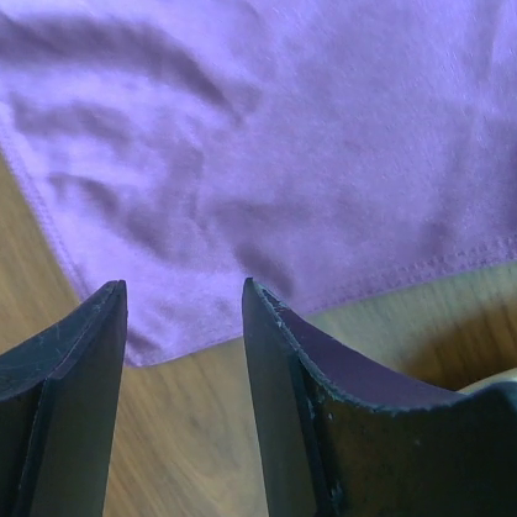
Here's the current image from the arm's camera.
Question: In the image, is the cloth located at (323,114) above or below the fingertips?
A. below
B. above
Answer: B. above

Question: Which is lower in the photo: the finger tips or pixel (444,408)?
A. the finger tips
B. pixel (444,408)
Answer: B. pixel (444,408)

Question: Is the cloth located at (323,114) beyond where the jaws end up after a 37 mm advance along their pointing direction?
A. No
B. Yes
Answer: B. Yes

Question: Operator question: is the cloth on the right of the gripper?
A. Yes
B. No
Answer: A. Yes

